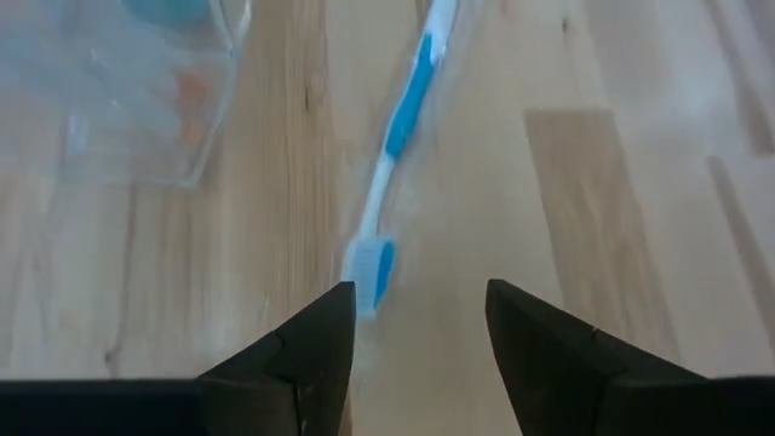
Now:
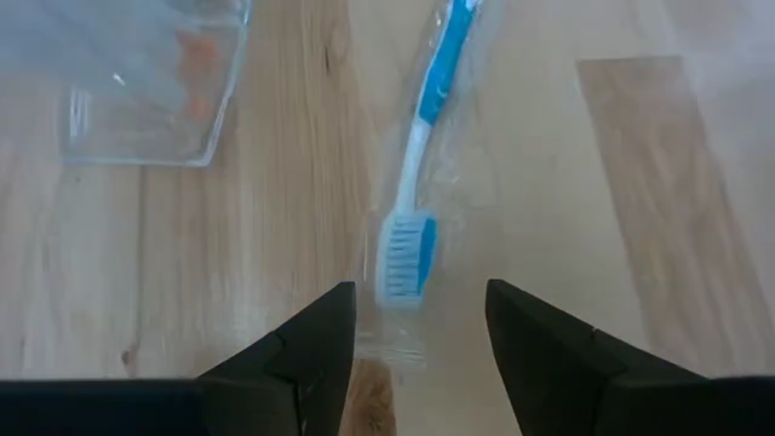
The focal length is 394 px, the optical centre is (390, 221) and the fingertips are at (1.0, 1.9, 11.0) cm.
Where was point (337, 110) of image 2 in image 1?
[313, 144]
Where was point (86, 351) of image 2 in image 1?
[70, 353]
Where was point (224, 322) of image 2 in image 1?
[202, 331]
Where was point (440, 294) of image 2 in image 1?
[395, 310]
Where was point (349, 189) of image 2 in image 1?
[320, 215]
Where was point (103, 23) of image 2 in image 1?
[104, 55]
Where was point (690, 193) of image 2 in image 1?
[614, 227]
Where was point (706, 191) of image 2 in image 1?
[627, 225]
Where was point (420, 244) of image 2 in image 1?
[379, 265]
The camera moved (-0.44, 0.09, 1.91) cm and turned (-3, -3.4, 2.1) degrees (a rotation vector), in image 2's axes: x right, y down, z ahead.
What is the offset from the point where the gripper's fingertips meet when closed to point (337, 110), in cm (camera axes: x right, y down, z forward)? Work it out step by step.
In image 1: (313, 144)
Lens distortion: small
Without the rotation = (313, 144) rotated by (3, 3.4, -2.1) degrees = (333, 126)
Parallax in y = 126 - 110 = 16 px
Pixels from centre = 126 - 221 = -95 px
Depth = (focal length * move down - pixels from centre * move ahead) / parallax = (394 * 0.09 - (-95) * 1.91) / 16 = (35.46 - (-181.45)) / 16 = 216.91 / 16 = 13.6 cm
Right of the camera = (x - centre x) * depth / focal length = (337 - 390) * 13.6 / 394 = -1.8 cm
Down from the camera = (y - centre y) * depth / focal length = (110 - 221) * 13.6 / 394 = -3.8 cm
Offset = (right, down, depth) - fingertips = (-1.8, -3.8, 13.6) - (1.0, 1.9, 11.0) = (-2.8, -5.7, 2.6) cm
Would closing now pinch that exact spot? no
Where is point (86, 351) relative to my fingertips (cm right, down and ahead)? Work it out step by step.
In image 1: (70, 353)
Lens distortion: small
Without the rotation = (70, 353) rotated by (3, 3.4, -2.1) degrees = (116, 336)
Parallax in x = 116 - 86 = 30 px
Pixels from centre = 116 - 390 = -274 px
Depth = (focal length * move right - pixels from centre * move ahead) / parallax = (394 * (-0.44) - (-274) * 1.91) / 30 = (-173.36 - (-523.34)) / 30 = 349.98 / 30 = 11.7 cm
Right of the camera: about -9.2 cm
Down from the camera: about 3.9 cm
Offset = (right, down, depth) - fingertips = (-9.2, 3.9, 11.7) - (1.0, 1.9, 11.0) = (-10.2, 2.0, 0.7) cm
Would closing now pinch that exact spot? no
